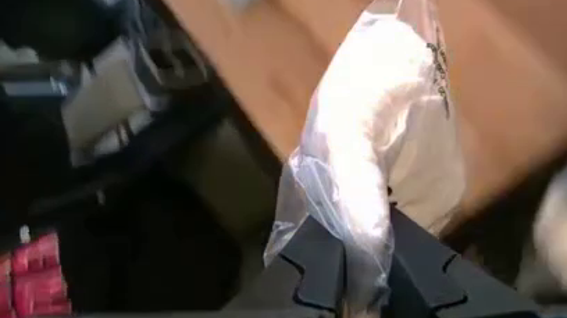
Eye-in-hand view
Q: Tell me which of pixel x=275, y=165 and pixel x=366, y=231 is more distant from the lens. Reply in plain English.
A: That's pixel x=275, y=165.
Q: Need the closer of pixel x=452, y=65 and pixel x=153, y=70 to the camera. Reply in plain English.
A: Pixel x=452, y=65, I think.
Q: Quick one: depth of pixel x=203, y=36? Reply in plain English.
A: Looks like 0.382 m.
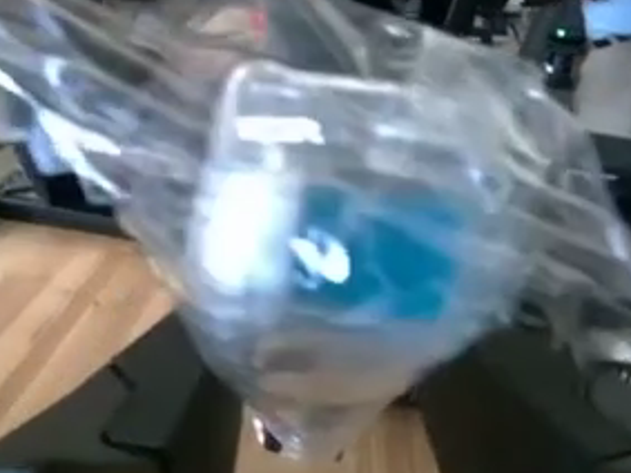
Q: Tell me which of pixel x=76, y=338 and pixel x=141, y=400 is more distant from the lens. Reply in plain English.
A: That's pixel x=76, y=338.
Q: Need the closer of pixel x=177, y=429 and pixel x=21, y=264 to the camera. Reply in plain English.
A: Pixel x=177, y=429, I think.
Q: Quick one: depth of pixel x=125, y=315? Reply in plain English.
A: Looks like 0.554 m.
